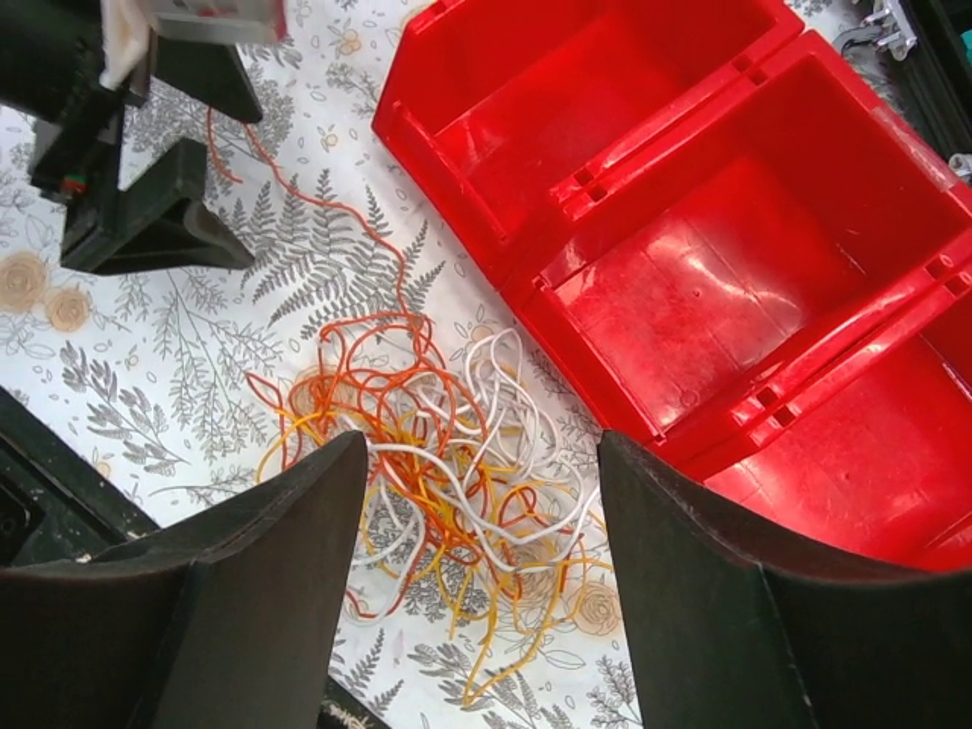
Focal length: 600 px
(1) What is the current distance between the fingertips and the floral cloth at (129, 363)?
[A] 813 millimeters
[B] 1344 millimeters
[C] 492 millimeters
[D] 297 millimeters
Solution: D
